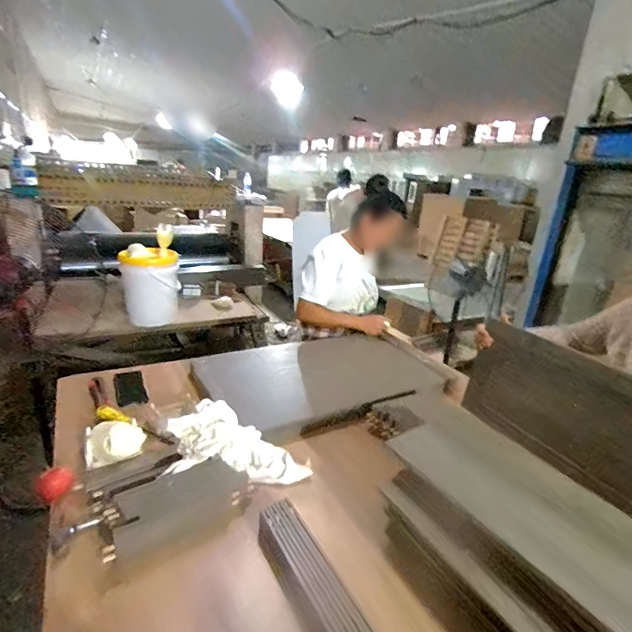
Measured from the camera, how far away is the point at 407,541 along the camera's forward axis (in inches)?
27.11

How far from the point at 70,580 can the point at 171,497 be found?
0.616 feet

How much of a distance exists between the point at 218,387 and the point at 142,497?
0.617 m

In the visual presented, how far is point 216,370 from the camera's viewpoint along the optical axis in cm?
131.7

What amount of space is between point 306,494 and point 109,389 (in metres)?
0.685

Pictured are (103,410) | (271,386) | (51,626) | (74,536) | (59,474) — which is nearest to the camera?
(51,626)

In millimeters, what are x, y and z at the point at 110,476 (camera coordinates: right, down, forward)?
(-424, 330, 787)

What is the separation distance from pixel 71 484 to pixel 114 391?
42.8 centimetres

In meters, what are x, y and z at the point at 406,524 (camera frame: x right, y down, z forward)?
(0.166, 0.383, 0.701)

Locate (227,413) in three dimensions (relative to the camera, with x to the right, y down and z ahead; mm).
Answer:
(-204, 226, 886)

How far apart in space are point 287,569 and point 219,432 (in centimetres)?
29.1

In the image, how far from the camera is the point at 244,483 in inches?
31.50

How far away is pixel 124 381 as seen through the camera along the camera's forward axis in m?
1.151

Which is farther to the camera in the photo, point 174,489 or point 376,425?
point 376,425

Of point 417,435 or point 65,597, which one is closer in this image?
point 65,597

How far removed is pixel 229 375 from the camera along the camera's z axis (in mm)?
1328

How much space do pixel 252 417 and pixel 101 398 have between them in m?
0.487

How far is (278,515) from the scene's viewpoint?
0.699 m

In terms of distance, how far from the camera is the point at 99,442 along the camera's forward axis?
851 millimetres

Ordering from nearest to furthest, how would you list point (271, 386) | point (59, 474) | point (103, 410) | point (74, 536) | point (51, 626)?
1. point (51, 626)
2. point (74, 536)
3. point (59, 474)
4. point (103, 410)
5. point (271, 386)

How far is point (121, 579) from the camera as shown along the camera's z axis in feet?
2.126

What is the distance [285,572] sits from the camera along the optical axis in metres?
0.661

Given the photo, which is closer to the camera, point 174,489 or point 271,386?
point 174,489
